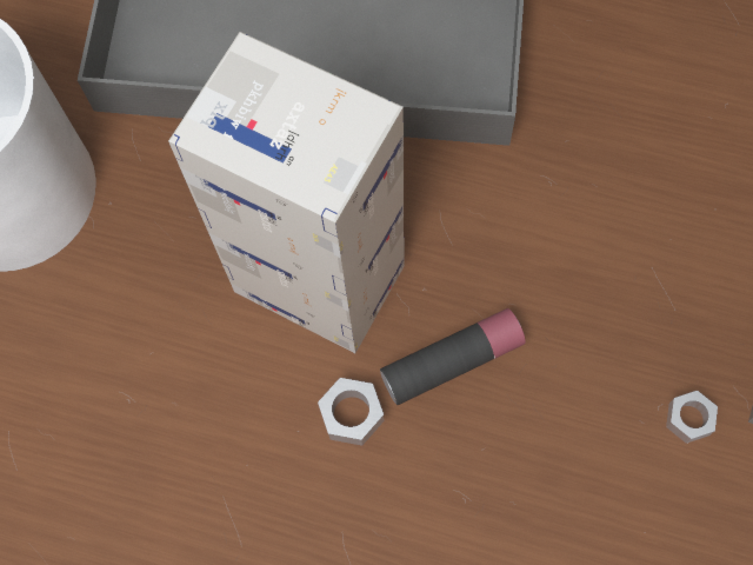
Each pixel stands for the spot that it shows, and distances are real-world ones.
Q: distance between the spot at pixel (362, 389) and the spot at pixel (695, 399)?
approx. 0.15 m

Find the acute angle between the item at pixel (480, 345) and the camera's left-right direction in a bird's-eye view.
approx. 26°

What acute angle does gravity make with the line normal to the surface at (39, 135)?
approx. 90°

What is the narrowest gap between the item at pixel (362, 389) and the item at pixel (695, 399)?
approx. 0.13 m

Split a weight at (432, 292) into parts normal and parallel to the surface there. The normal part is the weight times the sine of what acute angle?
approx. 90°

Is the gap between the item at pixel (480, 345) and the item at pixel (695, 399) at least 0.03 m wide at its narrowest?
yes

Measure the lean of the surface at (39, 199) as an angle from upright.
approx. 0°

